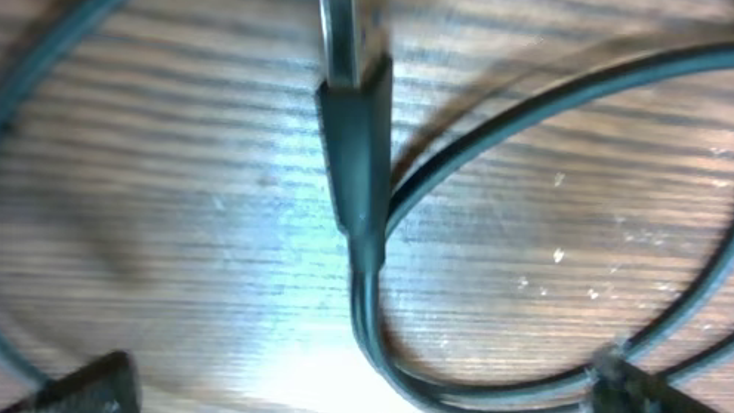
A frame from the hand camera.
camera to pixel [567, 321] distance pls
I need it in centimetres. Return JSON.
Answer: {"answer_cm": 12.4}
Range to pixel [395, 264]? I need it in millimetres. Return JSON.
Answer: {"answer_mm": 105}
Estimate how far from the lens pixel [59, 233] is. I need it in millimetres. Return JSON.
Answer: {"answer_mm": 92}
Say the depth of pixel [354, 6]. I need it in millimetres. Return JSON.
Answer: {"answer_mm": 65}
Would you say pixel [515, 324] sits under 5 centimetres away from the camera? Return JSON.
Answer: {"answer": false}
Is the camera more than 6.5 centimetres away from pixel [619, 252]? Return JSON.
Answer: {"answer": true}
